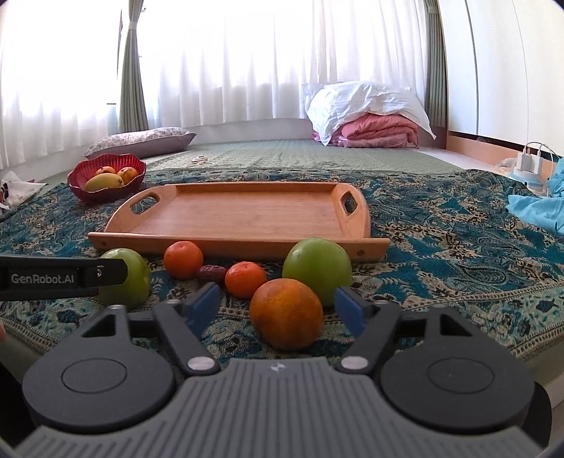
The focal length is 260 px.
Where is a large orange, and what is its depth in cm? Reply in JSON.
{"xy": [284, 312], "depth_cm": 15.0}
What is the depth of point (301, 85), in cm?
157.6
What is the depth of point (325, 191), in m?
0.489
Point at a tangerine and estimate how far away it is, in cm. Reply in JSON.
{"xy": [183, 260], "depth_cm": 23.9}
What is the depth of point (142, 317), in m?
0.079
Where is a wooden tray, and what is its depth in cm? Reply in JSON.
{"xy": [255, 220], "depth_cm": 36.7}
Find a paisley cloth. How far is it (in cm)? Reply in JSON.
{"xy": [459, 252], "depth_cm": 27.1}
